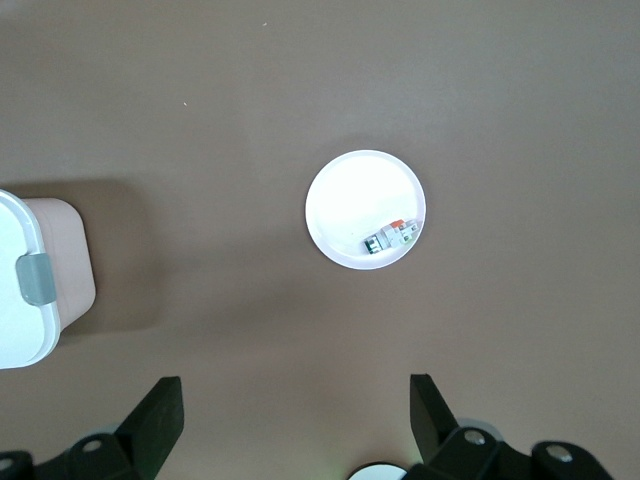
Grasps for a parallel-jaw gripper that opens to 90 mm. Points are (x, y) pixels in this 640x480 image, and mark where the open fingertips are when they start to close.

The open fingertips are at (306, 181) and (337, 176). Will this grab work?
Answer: No

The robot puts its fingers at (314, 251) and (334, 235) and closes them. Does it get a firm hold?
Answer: Yes

